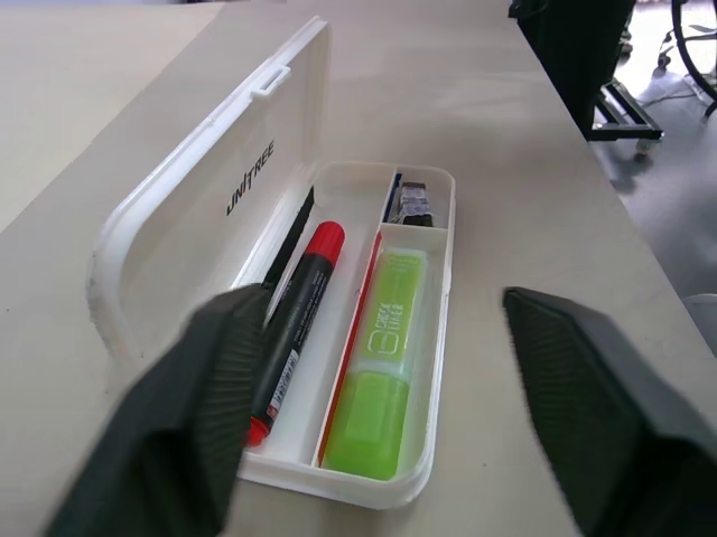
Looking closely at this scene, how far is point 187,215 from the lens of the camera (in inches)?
5.29

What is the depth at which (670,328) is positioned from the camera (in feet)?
0.625

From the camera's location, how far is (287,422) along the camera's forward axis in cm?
16.3

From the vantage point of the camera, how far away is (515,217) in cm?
24.5

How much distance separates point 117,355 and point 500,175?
0.781 ft

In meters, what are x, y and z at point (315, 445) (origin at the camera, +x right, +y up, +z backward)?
(-0.016, -0.062, -0.157)

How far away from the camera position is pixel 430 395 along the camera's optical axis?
0.168 meters

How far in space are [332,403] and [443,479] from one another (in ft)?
0.148

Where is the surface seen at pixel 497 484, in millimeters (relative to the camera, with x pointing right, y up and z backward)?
(46, -71, -145)

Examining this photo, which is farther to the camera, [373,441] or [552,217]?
[552,217]

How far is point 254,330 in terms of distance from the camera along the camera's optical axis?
95 mm

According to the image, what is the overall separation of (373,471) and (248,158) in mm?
120

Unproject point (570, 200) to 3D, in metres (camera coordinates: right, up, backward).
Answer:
(0.123, 0.041, -0.256)

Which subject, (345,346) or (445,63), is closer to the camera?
(345,346)

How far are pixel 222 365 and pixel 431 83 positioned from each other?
1.202 feet

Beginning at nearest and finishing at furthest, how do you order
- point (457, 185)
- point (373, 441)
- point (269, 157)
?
1. point (373, 441)
2. point (269, 157)
3. point (457, 185)

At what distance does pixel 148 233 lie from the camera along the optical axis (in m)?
0.109

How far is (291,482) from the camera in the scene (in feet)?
0.473

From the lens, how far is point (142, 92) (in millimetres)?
400

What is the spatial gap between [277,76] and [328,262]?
85mm

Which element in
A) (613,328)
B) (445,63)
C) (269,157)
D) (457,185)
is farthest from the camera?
(445,63)

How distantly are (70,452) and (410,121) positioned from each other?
285 millimetres

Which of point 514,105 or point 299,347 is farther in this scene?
point 514,105
